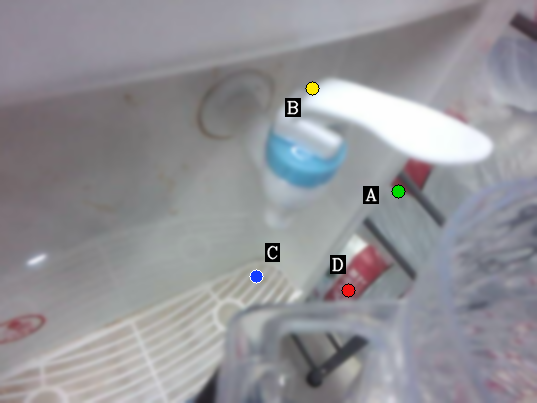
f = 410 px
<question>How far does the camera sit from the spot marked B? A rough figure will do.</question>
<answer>About 108 millimeters.</answer>
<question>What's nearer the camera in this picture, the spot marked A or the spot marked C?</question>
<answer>The spot marked C is closer.</answer>
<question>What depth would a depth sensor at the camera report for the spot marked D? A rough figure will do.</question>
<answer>Estimated at 728 millimeters.</answer>
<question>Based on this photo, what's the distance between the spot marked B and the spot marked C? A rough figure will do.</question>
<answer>Straight line: 219 millimeters.</answer>
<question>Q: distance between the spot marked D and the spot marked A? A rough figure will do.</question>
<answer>283 millimeters or so.</answer>
